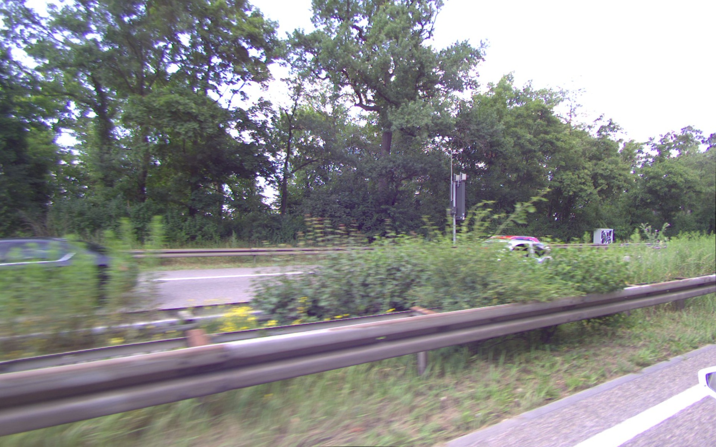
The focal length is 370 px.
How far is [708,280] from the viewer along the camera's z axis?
22.2 ft

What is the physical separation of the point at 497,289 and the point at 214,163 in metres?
17.5

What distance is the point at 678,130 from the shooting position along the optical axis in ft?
184

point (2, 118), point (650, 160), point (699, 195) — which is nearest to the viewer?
point (2, 118)

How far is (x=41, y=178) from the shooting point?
52.3 ft

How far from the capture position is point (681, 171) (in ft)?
121

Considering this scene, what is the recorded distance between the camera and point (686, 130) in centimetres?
5735

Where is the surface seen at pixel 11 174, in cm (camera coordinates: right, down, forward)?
(-1426, -204, 1498)

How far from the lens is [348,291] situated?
4.56m

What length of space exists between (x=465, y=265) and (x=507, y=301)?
55cm

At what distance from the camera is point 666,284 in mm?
5601

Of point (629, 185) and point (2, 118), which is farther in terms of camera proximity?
point (629, 185)

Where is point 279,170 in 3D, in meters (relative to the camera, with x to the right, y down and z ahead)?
(-4.32, -2.83, 19.48)

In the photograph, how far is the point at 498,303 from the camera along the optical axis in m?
3.91

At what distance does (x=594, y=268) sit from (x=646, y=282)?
9.56 feet

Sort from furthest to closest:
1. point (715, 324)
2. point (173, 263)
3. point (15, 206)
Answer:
point (15, 206), point (173, 263), point (715, 324)

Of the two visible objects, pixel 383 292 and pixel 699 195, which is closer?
pixel 383 292

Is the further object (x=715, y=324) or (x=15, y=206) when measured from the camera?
(x=15, y=206)

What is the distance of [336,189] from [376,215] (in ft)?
10.4

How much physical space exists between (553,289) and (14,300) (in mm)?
9166

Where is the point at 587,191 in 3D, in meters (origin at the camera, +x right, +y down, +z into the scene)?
(17.55, -2.59, 28.48)

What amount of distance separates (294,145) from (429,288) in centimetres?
1951

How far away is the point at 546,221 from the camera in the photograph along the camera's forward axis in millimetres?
31979
